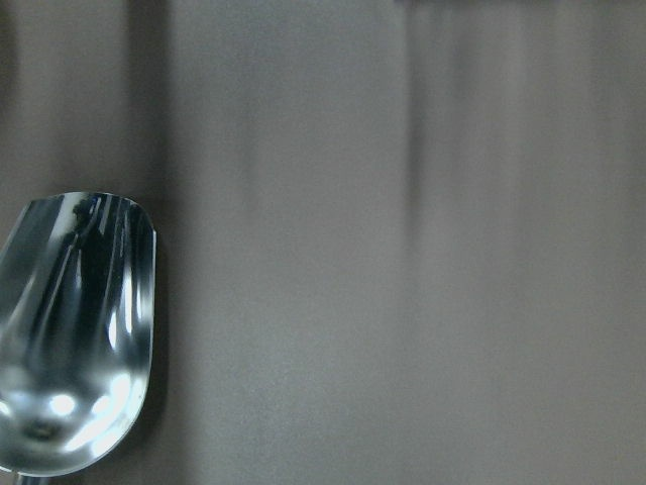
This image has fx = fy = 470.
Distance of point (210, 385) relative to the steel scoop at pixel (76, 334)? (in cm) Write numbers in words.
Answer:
eight centimetres
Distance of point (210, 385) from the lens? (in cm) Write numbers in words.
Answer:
twenty-nine centimetres
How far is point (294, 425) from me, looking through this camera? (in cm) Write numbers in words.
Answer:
thirty centimetres
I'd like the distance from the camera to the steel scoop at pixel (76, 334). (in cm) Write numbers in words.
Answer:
twenty-six centimetres
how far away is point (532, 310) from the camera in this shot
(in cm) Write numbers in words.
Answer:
thirty-one centimetres
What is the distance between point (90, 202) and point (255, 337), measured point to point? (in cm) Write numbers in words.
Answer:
twelve centimetres
